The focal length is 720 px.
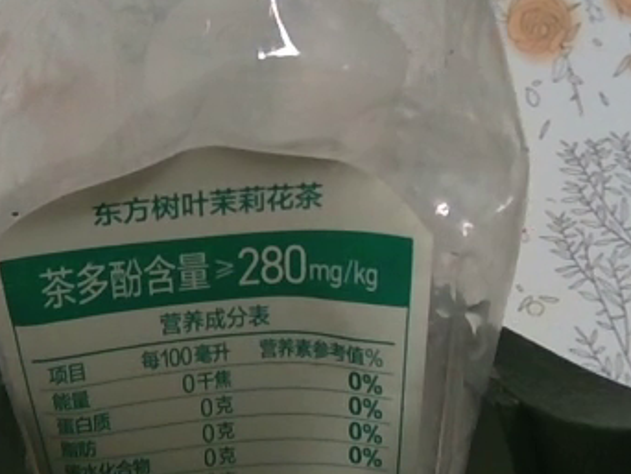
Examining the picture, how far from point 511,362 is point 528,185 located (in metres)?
0.232

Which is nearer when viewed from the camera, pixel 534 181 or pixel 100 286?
pixel 100 286

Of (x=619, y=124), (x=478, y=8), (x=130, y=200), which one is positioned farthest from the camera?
(x=478, y=8)

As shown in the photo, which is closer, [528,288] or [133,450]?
[133,450]

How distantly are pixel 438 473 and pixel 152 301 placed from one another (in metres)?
0.039

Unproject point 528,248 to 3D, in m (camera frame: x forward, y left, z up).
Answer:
(0.308, -0.087, -0.004)

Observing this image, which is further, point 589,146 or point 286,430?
point 589,146

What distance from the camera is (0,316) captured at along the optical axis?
74 millimetres

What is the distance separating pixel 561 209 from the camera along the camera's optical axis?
0.307 m

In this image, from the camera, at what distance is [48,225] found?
7.0 centimetres

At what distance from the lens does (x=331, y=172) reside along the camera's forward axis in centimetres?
7.0

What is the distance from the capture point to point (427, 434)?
8.4cm

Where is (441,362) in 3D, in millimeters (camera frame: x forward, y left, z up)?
(81, -14, -13)

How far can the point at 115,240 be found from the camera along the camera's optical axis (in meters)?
0.071

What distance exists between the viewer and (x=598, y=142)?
1.007ft

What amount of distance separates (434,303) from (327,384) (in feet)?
0.047

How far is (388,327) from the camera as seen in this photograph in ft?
0.255

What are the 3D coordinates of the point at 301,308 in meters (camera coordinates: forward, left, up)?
(0.076, 0.002, -0.007)

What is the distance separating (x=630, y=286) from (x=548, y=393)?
23.9 cm

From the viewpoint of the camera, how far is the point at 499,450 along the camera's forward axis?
0.077 m

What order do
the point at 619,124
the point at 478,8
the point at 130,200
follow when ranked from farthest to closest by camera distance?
the point at 478,8, the point at 619,124, the point at 130,200

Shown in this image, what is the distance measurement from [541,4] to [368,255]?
282 millimetres
